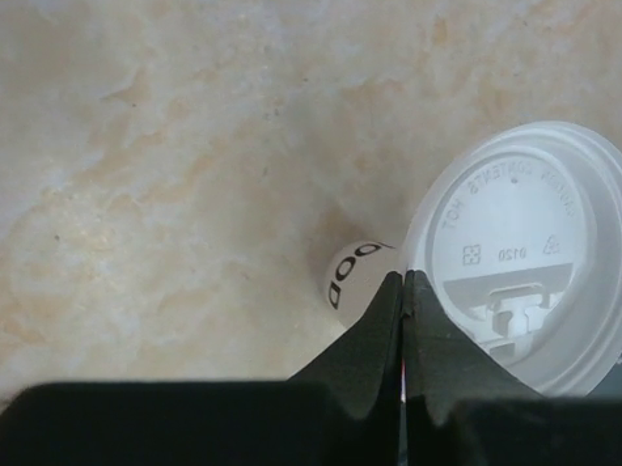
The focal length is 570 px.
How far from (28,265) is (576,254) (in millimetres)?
283

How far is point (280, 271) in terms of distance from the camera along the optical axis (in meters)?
0.401

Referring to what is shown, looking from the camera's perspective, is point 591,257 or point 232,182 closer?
point 591,257

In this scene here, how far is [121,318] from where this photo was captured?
362 millimetres

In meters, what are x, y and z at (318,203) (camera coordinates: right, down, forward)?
(0.007, -0.021, 0.397)

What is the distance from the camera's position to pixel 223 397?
3.5 centimetres

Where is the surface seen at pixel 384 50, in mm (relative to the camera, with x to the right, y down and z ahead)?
(51, -126, 384)

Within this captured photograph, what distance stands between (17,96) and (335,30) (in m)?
0.182

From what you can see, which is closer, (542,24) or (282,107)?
(282,107)

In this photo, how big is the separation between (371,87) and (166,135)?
0.139m

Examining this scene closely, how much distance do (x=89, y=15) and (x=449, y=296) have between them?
0.800 feet

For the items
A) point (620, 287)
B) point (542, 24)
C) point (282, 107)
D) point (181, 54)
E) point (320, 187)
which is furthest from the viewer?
point (542, 24)

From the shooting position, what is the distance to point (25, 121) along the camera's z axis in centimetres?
30.9

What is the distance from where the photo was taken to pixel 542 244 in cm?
17.4

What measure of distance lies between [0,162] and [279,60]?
15.9 centimetres

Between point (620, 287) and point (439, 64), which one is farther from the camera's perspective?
point (439, 64)

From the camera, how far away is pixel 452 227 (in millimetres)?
165

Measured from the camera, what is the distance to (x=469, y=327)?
172 mm

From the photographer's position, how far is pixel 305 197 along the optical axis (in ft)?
1.285

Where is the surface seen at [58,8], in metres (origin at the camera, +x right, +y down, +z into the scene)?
(-0.124, -0.112, 0.300)

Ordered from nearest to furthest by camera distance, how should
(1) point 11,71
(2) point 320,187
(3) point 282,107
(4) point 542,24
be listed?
(1) point 11,71
(3) point 282,107
(2) point 320,187
(4) point 542,24

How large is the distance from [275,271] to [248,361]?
0.068 meters

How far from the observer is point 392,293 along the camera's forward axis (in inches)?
4.84
